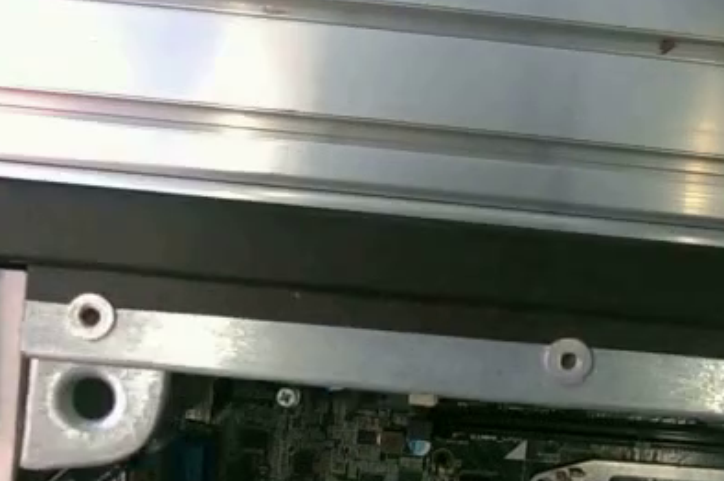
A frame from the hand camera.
For my lab report, what is the width of the metal socket bracket seen at x=92, y=417? Answer in a sentence. Side to side, the width of the metal socket bracket seen at x=92, y=417 is about 1.4 cm.
Range to the metal socket bracket seen at x=92, y=417? Answer in a sentence. The metal socket bracket seen at x=92, y=417 has a depth from the camera of 8.0 cm.
